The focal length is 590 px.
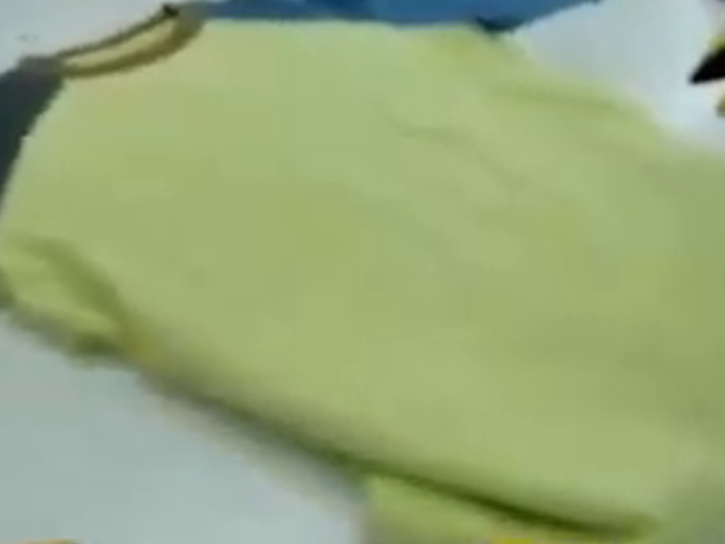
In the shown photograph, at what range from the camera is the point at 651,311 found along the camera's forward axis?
22.6cm

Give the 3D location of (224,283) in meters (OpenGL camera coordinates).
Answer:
(-0.053, -0.004, -0.224)

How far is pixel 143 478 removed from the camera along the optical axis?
17.4 centimetres

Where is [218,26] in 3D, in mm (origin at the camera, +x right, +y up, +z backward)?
(-105, 190, -420)

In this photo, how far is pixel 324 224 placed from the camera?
0.254 metres

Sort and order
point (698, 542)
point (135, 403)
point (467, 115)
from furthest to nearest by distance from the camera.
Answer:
point (467, 115)
point (135, 403)
point (698, 542)

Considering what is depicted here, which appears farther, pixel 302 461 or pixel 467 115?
pixel 467 115

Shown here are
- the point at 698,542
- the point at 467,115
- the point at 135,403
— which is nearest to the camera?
the point at 698,542

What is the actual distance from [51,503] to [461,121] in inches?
10.90

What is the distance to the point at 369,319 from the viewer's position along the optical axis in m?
0.217

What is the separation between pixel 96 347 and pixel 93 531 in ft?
0.252

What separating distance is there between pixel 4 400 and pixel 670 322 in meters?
0.267

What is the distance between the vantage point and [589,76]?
38.9 centimetres

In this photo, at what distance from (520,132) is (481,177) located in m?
0.055

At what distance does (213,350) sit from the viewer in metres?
0.202

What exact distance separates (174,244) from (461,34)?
28.5 cm

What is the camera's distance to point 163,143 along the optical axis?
0.296m

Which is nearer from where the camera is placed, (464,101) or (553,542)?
(553,542)

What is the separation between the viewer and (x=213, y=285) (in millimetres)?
222

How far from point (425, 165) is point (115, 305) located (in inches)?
6.41

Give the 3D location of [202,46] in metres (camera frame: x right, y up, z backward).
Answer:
(-0.111, 0.164, -0.395)

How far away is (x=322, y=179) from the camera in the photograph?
0.277 m

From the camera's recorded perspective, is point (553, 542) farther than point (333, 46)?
No
